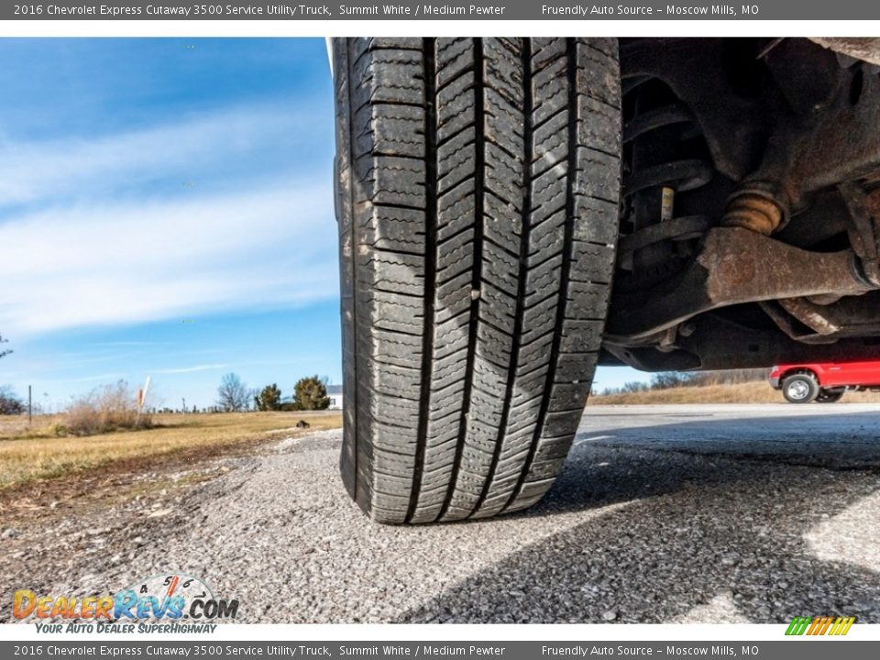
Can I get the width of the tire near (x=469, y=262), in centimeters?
25.7 centimeters.
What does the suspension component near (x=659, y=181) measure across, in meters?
0.113 meters.
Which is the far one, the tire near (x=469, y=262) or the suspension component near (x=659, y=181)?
The suspension component.
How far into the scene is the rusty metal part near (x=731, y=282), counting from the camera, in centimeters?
82.3 centimeters.
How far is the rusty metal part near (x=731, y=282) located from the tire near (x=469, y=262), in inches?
14.0 inches.
